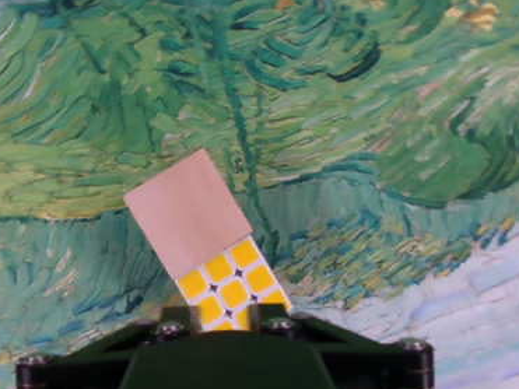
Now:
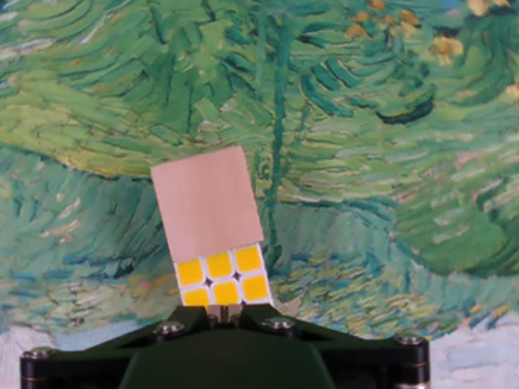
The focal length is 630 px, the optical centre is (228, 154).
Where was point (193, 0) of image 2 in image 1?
[120, 22]
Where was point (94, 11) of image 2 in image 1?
[28, 63]
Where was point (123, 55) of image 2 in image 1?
[69, 96]
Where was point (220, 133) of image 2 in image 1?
[184, 142]
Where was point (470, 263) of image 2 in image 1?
[463, 189]
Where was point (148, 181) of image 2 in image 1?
[128, 209]
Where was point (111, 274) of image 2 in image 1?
[122, 311]
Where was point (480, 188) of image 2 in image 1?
[449, 114]
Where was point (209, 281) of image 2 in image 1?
[213, 287]
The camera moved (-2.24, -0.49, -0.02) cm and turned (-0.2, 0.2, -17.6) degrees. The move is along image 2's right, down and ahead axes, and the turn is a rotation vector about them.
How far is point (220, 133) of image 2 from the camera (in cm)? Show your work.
In image 1: (184, 142)
Lens distortion: small
Corrected for the turn = (184, 142) rotated by (0.2, -0.2, 17.6) degrees = (188, 127)
Disparity in x = 188 - 220 = -32 px
Pixels from centre = 188 - 228 = -40 px
Depth = (focal length * move right - pixels from centre * move ahead) / disparity = (630 * (-2.24) - (-40) * (-0.02)) / (-32) = (-1411.2 - 0.8) / (-32) = -1412 / (-32) = 44.1 cm
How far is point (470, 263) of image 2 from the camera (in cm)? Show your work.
In image 1: (463, 189)
Lens distortion: small
Corrected for the turn = (463, 189) rotated by (0.2, -0.2, 17.6) degrees = (439, 256)
Disparity in x = 439 - 470 = -31 px
Pixels from centre = 439 - 228 = 211 px
Depth = (focal length * move right - pixels from centre * move ahead) / disparity = (630 * (-2.24) - 211 * (-0.02)) / (-31) = (-1411.2 - (-4.22)) / (-31) = -1406.98 / (-31) = 45.4 cm
